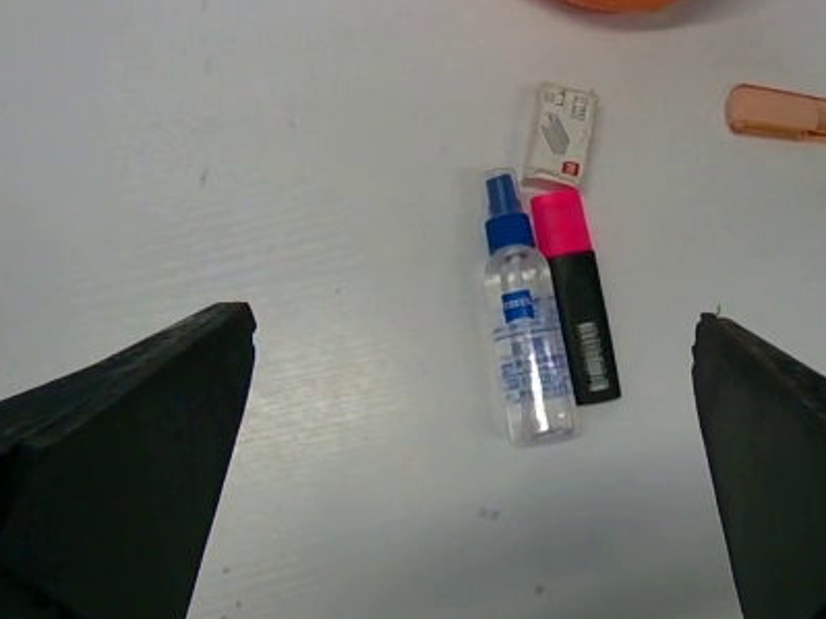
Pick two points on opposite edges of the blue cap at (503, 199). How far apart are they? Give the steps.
Actual span ≈ 3.6 cm
Edge pixels: (499, 173), (511, 244)
Span in the image = √((511 − 499)² + (244 − 173)²) = 72 px
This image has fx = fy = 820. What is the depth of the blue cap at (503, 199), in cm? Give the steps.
Distance from the camera = focal length × actual span / span in the image = 820 × 3.6 / 72 = 41.0 cm
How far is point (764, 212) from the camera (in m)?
0.43
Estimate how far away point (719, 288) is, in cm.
41.8
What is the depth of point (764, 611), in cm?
10.8
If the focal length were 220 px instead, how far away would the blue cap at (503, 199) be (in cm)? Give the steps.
Distance from the camera = focal length × actual span / span in the image = 220 × 3.6 / 72 = 11.0 cm
